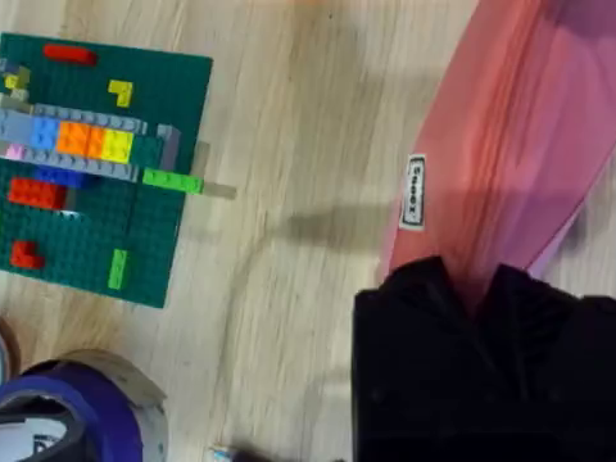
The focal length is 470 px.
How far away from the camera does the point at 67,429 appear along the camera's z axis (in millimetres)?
247

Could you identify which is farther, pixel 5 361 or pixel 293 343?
pixel 5 361

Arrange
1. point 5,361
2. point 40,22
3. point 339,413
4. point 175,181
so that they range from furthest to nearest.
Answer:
point 40,22
point 5,361
point 339,413
point 175,181

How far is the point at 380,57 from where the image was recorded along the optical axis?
274 millimetres

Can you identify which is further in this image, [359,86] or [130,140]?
[359,86]

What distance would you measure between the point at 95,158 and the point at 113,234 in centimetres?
7.0

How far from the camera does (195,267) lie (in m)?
0.297

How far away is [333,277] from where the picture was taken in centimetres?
27.4

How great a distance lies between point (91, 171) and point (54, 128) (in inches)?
1.09

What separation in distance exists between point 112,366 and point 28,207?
122 millimetres

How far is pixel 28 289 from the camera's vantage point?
1.078 feet

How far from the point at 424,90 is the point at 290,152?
86 mm

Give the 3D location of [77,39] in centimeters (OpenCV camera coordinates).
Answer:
(-15.5, -13.0, 33.1)

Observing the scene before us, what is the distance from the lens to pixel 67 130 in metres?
0.252

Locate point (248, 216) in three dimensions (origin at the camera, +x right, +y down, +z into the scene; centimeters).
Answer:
(-3.6, -0.9, 29.0)

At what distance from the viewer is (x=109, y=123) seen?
9.95 inches

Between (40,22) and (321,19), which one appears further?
(40,22)

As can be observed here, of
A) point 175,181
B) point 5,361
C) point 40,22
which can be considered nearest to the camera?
point 175,181

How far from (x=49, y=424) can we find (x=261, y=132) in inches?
7.77

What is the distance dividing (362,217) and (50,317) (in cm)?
21.8

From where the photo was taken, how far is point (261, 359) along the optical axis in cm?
28.2

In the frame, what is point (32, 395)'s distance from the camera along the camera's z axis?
263 mm

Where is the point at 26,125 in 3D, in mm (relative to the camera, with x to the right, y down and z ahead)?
(-146, -55, 256)
